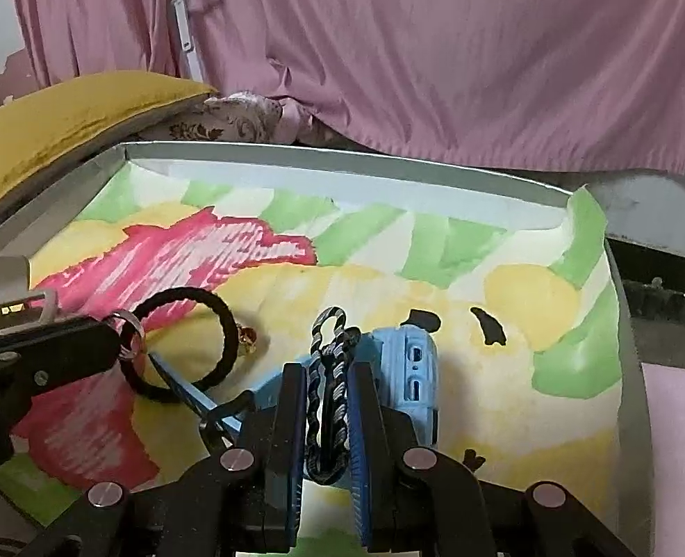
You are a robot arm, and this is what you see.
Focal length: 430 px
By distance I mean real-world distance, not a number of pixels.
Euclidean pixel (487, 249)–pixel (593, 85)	39 inches
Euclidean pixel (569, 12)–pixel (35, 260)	45 inches
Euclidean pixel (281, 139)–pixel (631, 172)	39 inches
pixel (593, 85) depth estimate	35 inches
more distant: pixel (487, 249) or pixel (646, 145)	pixel (646, 145)
